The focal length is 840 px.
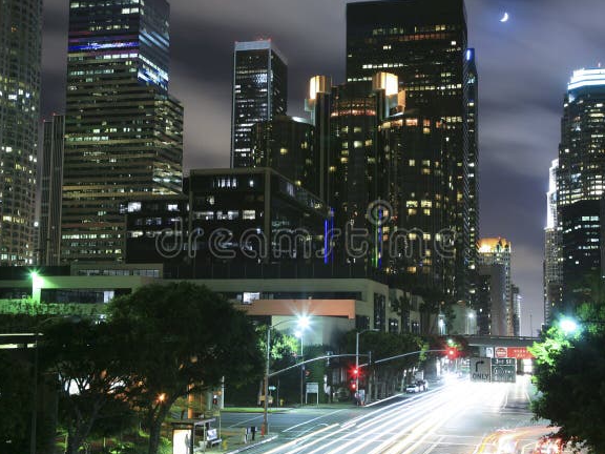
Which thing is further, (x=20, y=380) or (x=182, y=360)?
(x=182, y=360)

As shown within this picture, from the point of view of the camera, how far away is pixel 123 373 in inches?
1956

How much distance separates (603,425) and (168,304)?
112 feet

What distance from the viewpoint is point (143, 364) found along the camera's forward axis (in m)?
50.0

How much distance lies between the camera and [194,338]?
195ft

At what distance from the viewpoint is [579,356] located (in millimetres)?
35616

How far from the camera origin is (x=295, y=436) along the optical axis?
73429 mm

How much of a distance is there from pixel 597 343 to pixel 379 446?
34.0 metres

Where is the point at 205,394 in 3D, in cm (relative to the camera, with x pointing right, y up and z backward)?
(-904, -1559, -7836)

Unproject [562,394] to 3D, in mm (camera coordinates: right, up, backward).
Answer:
(11532, -7433, -37148)

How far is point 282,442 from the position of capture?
227ft

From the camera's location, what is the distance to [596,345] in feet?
116

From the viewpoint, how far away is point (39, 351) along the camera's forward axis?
48.1m

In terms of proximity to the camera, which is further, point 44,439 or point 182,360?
point 182,360

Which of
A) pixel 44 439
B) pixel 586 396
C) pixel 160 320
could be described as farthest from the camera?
pixel 160 320

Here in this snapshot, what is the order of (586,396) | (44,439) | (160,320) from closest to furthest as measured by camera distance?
(586,396), (44,439), (160,320)

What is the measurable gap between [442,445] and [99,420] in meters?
29.3

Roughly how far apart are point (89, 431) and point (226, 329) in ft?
43.9

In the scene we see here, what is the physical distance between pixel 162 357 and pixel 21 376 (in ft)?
53.8

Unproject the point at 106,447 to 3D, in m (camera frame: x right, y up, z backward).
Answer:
(-13.87, -15.59, -59.74)

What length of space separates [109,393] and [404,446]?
26.3 m

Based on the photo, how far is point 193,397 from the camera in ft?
260
